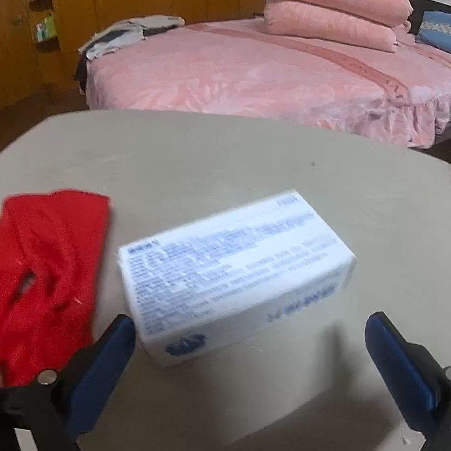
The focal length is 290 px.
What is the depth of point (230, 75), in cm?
56.3
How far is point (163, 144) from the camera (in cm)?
26.0
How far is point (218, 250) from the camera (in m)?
0.131
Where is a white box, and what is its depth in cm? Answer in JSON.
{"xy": [212, 280], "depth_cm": 12.0}
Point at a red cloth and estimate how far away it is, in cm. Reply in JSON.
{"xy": [32, 272], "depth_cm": 11.7}
